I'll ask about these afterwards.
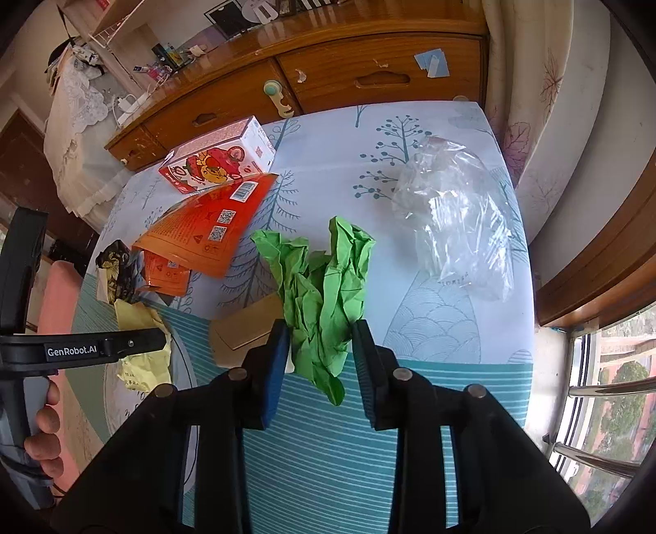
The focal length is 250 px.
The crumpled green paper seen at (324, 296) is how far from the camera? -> 4.5 inches.
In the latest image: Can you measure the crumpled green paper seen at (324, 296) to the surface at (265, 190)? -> 5.4 inches.
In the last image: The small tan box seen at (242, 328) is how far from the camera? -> 5.6 inches.
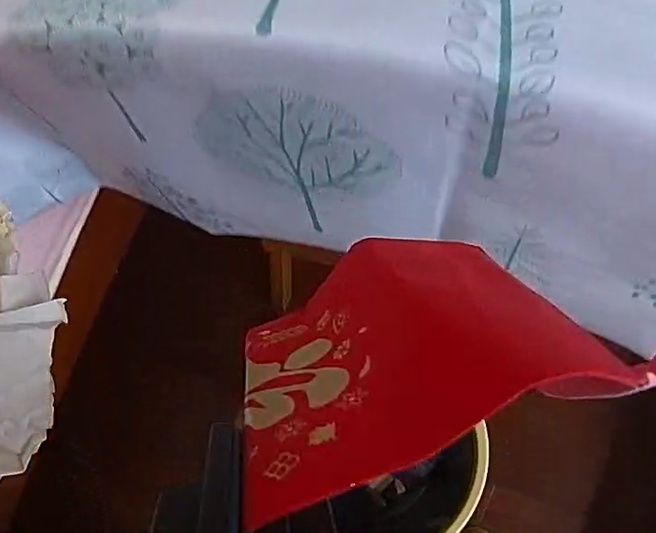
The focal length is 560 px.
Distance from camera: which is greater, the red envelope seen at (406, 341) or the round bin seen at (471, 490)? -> The round bin.
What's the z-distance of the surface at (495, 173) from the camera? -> 8.5 inches.
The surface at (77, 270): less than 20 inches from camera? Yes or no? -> No.
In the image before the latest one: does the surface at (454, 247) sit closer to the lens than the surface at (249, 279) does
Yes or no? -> Yes.
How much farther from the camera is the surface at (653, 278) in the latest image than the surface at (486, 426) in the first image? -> 7.7 inches.
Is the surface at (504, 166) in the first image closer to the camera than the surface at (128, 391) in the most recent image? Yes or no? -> Yes.
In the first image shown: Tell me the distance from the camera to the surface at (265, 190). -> 8.5 inches.
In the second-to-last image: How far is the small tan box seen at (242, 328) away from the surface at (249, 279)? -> 2.1 inches.
